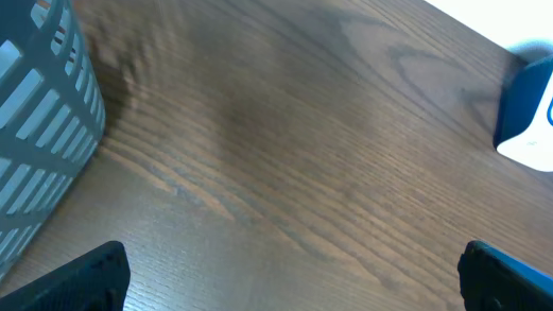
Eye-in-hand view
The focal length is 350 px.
how much sideways and how much vertical for the gripper to target the grey slatted basket @ <26, 100> Left 14.1 centimetres, then up 1.1 centimetres.
remaining end effector advance to the grey slatted basket @ <26, 100>? 10.2 centimetres.
